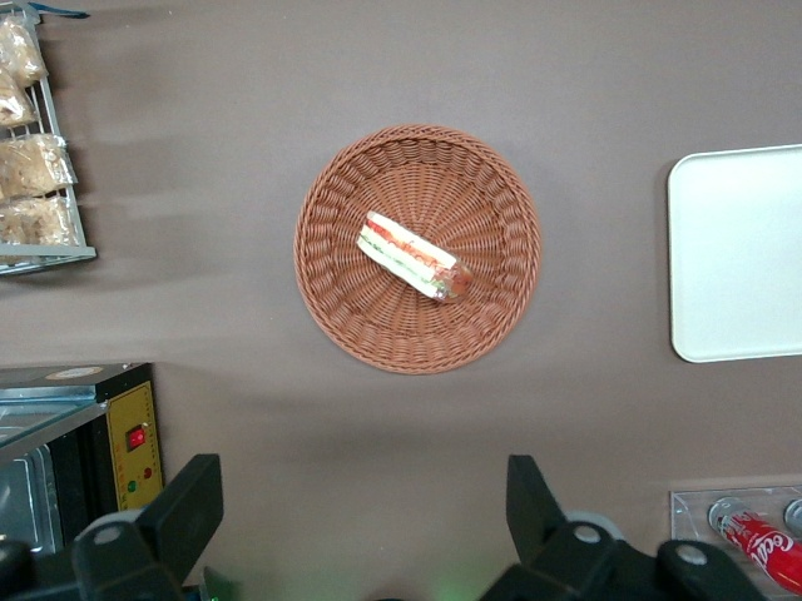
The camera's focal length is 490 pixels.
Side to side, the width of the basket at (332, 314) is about 29.2 centimeters.
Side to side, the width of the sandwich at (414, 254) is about 4.9 centimeters.
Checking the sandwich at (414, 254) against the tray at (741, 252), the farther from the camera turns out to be the tray.
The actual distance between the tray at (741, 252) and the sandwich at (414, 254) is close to 42.9 centimeters.
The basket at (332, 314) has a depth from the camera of 60.5 centimeters.
